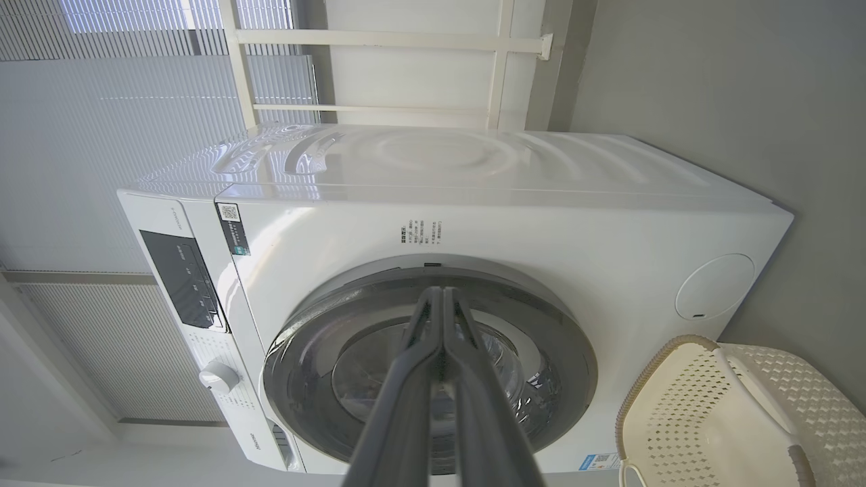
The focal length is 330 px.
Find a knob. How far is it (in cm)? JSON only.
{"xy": [218, 376], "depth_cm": 46.2}
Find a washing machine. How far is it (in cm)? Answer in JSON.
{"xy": [603, 245], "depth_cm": 37.3}
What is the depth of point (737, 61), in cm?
45.8
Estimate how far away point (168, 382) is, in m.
1.62
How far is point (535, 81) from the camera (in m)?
1.01
